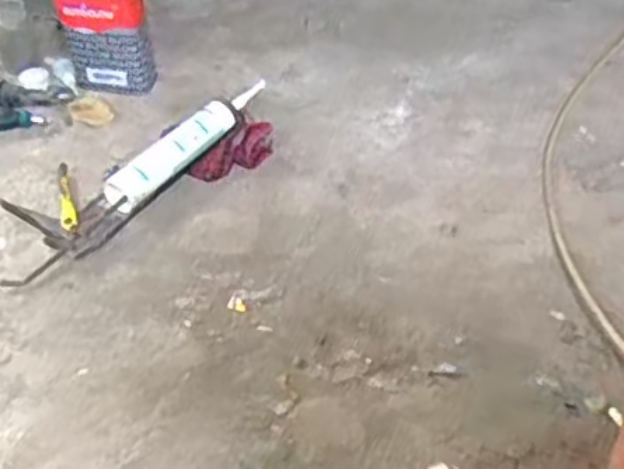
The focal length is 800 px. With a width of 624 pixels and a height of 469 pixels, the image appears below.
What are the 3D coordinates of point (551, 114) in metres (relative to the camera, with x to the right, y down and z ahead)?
(0.350, -0.175, 1.165)

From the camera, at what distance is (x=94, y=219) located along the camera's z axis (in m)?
0.993

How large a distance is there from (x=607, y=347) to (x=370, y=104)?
49.4 cm

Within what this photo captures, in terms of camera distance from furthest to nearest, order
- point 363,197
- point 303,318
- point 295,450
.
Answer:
point 363,197, point 303,318, point 295,450

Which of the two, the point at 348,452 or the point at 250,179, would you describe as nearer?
the point at 348,452

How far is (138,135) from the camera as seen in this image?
3.673ft

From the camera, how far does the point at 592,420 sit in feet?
2.648

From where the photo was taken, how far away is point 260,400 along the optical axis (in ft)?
2.699

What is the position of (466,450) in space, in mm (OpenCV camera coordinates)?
(149, 208, 774)

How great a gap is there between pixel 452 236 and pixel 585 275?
16.6 centimetres

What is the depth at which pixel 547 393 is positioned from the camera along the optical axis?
2.741 feet

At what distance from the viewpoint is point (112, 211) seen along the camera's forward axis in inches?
39.35

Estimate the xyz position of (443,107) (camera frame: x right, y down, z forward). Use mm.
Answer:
(192, -185, 1166)

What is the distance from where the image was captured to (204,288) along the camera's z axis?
3.088 ft

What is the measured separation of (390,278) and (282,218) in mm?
164

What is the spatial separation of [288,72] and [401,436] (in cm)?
64.0

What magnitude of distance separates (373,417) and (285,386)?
0.098m

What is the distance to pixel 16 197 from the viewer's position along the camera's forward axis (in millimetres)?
1039

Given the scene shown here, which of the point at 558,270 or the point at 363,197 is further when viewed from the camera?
the point at 363,197

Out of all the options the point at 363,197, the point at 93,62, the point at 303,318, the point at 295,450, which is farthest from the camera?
the point at 93,62

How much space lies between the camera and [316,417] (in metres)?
0.812

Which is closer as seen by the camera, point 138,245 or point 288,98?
point 138,245

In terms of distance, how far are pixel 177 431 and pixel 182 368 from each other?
8.3cm
